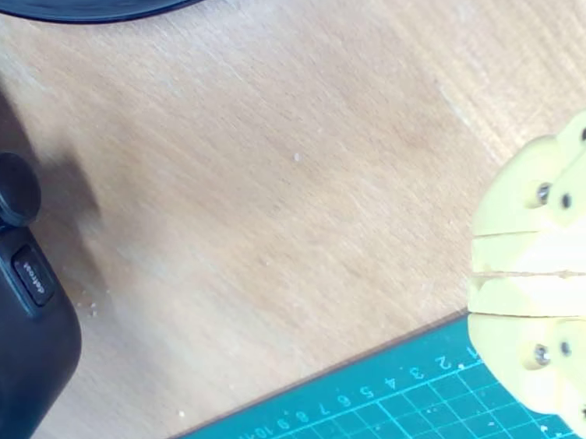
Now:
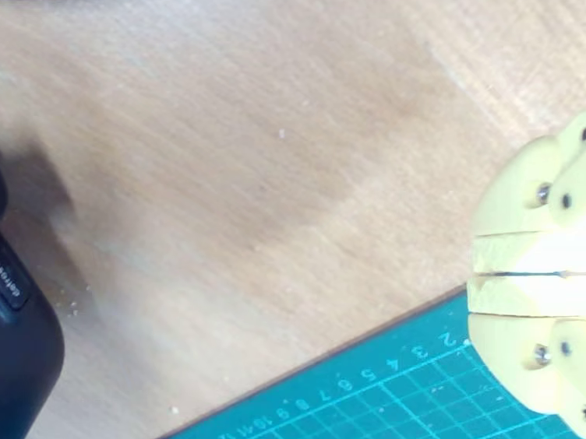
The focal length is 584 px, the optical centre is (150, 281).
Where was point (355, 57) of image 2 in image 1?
[368, 93]
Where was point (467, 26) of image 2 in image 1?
[473, 71]
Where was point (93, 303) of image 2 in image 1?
[111, 306]
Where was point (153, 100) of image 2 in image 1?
[180, 120]
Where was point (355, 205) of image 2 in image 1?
[362, 229]
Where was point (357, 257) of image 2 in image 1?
[362, 278]
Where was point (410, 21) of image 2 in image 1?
[420, 63]
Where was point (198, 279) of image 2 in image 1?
[211, 289]
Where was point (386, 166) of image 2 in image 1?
[392, 195]
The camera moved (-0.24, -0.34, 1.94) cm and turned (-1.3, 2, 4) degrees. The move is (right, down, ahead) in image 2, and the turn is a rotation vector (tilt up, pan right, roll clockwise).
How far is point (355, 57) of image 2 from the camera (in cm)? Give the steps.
Match in image 1: (368, 93)
Lens distortion: small
Without the rotation = (368, 93) rotated by (1.3, -2, -4) degrees = (333, 67)
Shift in x = 333 - 355 = -22 px
Pixels from centre = 333 - 150 = 183 px
Depth = (focal length * move right - pixels from centre * move ahead) / shift = (584 * (-0.24) - 183 * 1.94) / (-22) = (-140.16 - 355.02) / (-22) = -495.18 / (-22) = 22.5 cm
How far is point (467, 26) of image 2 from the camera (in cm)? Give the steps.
Match in image 1: (473, 71)
Lens distortion: small
Without the rotation = (473, 71) rotated by (1.3, -2, -4) degrees = (434, 39)
Shift in x = 434 - 467 = -33 px
Pixels from centre = 434 - 150 = 284 px
Depth = (focal length * move right - pixels from centre * move ahead) / shift = (584 * (-0.24) - 284 * 1.94) / (-33) = (-140.16 - 550.96) / (-33) = -691.12 / (-33) = 20.9 cm
